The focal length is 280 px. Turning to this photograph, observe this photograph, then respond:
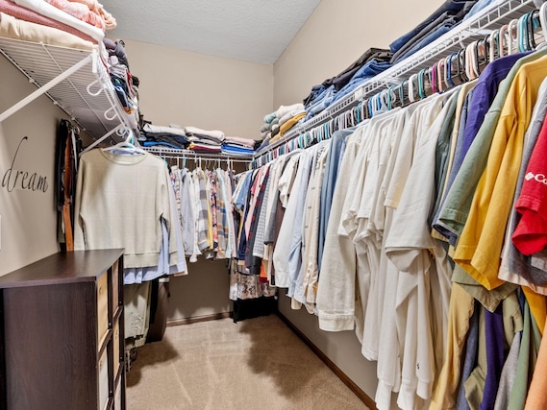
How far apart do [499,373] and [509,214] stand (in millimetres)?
370

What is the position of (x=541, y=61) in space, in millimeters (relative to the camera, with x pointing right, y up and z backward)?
(570, 304, -589)

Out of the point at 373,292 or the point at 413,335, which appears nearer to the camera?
the point at 413,335

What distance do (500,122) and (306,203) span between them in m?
0.79

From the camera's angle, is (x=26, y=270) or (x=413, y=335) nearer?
(x=413, y=335)

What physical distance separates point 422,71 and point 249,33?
2.14 metres

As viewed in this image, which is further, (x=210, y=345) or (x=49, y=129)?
(x=210, y=345)

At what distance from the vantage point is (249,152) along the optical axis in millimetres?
2855

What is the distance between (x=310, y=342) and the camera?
7.56ft

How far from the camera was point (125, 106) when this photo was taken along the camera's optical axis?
1.56 metres

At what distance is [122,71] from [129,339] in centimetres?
160

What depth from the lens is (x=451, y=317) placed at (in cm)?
69

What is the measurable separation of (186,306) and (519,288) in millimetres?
2794

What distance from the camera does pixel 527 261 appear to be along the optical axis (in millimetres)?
539

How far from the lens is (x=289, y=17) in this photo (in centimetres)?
242

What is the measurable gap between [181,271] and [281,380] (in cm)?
100

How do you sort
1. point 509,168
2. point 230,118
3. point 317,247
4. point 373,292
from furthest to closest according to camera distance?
point 230,118 > point 317,247 > point 373,292 > point 509,168

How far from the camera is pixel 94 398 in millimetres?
885

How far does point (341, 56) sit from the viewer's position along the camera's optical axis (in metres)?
1.98

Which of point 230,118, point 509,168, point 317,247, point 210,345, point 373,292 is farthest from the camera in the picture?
point 230,118

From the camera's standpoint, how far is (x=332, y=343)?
203 cm

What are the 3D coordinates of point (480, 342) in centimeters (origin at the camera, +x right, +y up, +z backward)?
(50, -33, -67)

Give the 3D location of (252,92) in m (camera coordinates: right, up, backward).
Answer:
(-0.24, 1.29, -3.18)
